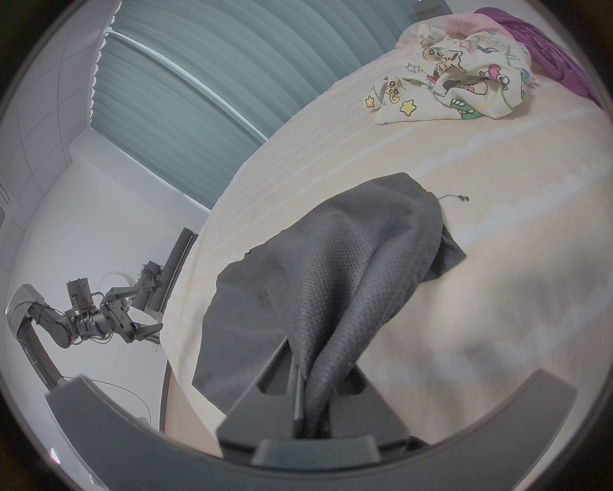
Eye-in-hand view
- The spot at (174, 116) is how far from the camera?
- Roughly 1140 mm.
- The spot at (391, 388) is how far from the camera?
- Roughly 70 mm.
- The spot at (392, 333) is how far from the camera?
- Roughly 87 mm.
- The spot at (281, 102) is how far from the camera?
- Roughly 1120 mm.
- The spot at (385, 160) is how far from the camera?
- Roughly 159 mm.
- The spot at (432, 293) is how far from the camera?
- Roughly 82 mm.
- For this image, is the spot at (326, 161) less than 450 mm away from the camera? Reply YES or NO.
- YES.
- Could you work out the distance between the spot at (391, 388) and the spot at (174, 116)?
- Roughly 2263 mm.
